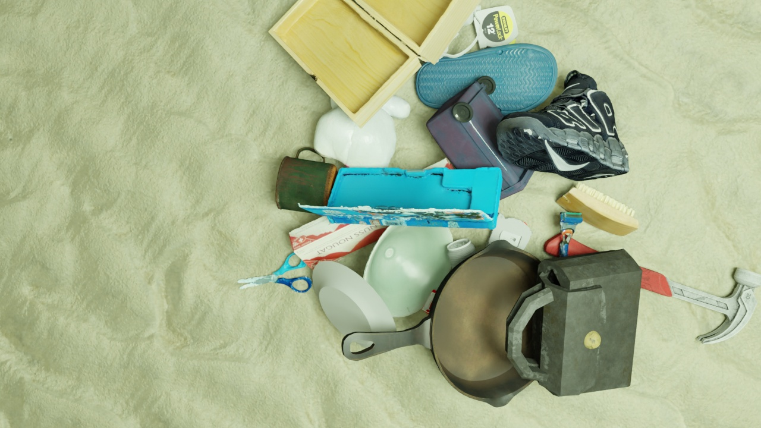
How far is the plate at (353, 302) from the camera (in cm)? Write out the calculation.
Endpoints: (320, 261), (379, 331)
Actual span ≈ 13.9 cm
Apparent span = √((379 - 320)² + (331 - 261)²) = 92 px
Focal length ≈ 550 px
Depth = focal length · actual span / apparent span = 550 · 13.9 / 92 = 83.1 cm
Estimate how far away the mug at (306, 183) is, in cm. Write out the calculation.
Endpoints: (306, 147), (306, 211)
Actual span ≈ 10.2 cm
Apparent span = 211 - 147 = 64 px
Depth = focal length · actual span / apparent span = 550 · 10.2 / 64 = 87.7 cm
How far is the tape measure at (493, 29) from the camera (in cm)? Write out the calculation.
Endpoints: (476, 30), (516, 22)
Actual span ≈ 6.4 cm
Apparent span = √((516 - 476)² + (30 - 22)²) = 41 px
Depth = focal length · actual span / apparent span = 550 · 6.4 / 41 = 85.9 cm
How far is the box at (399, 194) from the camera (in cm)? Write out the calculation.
Endpoints: (299, 201), (500, 201)
Actual span ≈ 27.4 cm
Apparent span = 500 - 299 = 201 px
Depth = focal length · actual span / apparent span = 550 · 27.4 / 201 = 75.0 cm
